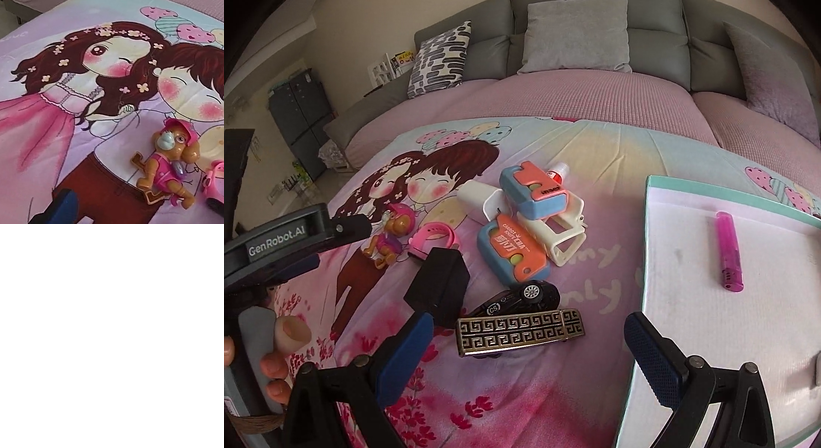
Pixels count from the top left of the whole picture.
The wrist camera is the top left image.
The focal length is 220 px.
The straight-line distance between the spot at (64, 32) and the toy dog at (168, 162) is 25.2 cm.
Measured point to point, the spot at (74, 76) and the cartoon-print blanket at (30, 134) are 9.1 cm apart.
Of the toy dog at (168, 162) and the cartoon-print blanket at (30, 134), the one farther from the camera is the cartoon-print blanket.
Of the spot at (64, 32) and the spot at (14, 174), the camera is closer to the spot at (14, 174).
